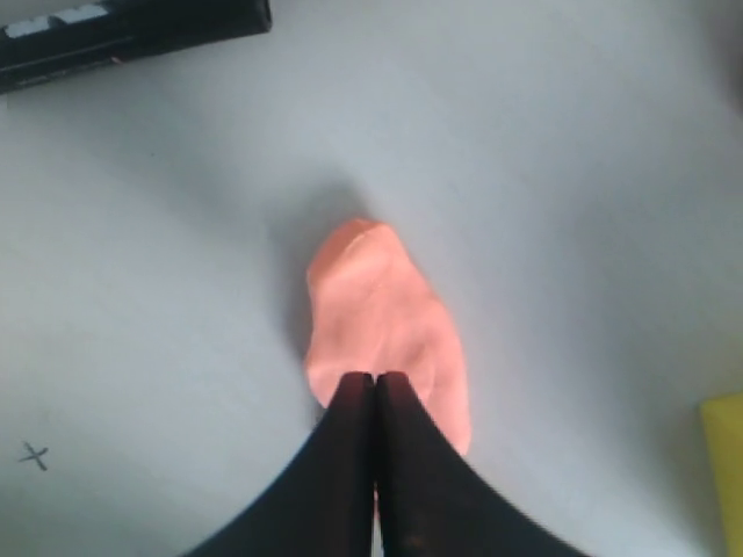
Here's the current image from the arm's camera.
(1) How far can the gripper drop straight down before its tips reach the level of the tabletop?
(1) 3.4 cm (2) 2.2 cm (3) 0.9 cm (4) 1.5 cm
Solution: 1
